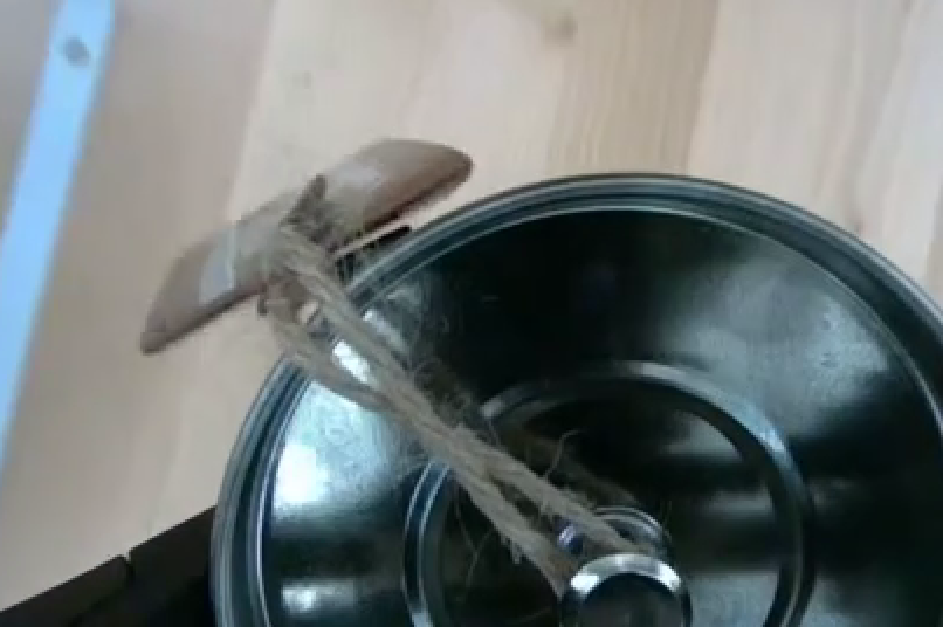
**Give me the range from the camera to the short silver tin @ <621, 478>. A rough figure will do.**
Around 9 cm.

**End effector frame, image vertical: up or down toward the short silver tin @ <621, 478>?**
In the picture, up.

